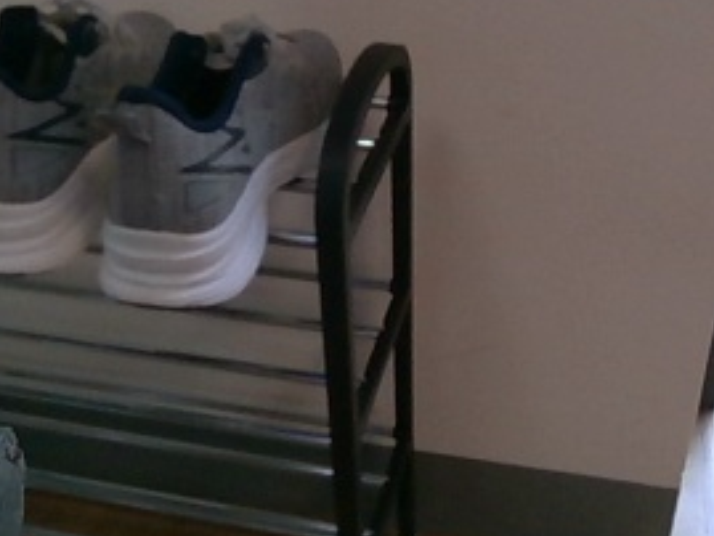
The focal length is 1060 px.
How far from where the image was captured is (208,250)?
598 millimetres

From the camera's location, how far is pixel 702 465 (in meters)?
1.096

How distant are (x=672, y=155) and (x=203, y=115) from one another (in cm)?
32.2

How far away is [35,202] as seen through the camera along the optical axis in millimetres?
615

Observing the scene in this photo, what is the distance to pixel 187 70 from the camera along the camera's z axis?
0.599 m

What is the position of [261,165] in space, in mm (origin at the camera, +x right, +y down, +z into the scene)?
(-53, -57, 590)

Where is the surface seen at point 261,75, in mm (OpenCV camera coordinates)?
(-52, -105, 573)

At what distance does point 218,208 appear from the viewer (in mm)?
585

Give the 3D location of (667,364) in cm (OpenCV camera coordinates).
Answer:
(24.2, 7.5, 82.1)

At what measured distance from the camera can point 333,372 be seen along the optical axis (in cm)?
60.7

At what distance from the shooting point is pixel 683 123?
696mm

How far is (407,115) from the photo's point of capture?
26.76 inches

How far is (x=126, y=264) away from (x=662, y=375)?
44.0cm

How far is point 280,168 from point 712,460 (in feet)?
2.290

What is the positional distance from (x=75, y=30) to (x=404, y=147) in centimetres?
22.6

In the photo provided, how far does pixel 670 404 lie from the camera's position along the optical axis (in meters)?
0.844
